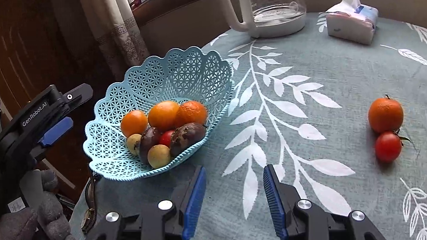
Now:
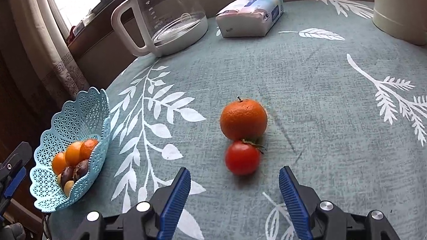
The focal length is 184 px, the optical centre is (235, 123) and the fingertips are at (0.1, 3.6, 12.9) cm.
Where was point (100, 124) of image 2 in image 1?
[197, 88]
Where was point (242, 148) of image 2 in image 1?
[394, 139]
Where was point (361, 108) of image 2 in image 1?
out of view
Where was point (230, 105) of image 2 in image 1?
[380, 100]
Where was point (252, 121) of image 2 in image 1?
[398, 117]
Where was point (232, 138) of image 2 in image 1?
[380, 129]
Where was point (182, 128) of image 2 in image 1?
[319, 111]
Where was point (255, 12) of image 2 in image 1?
[366, 21]
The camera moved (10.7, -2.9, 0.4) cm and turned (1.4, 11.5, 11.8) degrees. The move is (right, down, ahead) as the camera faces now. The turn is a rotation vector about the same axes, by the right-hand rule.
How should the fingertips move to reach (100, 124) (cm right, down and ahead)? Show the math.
Match in image 1: (197, 88)
Lens distortion: too large to triangulate
Estimated depth ≈ 24.6 cm
Right of the camera ≈ -22.3 cm
Down from the camera ≈ 0.2 cm
Offset = (right, down, depth) − fingertips = (-22.3, 0.2, 24.6) − (0.1, 3.6, 12.9) = (-22.4, -3.4, 11.7) cm
Between the fingers? no
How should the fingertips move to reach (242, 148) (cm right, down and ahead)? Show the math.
Match in image 1: (394, 139)
Lens distortion: too large to triangulate
Estimated depth ≈ 13.4 cm
Right of the camera = (x − centre x) × depth / focal length = (242 − 235) × 13.4 / 184 = 0.5 cm
Down from the camera = (y − centre y) × depth / focal length = (148 − 123) × 13.4 / 184 = 1.8 cm
Offset = (right, down, depth) − fingertips = (0.5, 1.8, 13.4) − (0.1, 3.6, 12.9) = (0.4, -1.8, 0.5) cm
Between the fingers? maybe
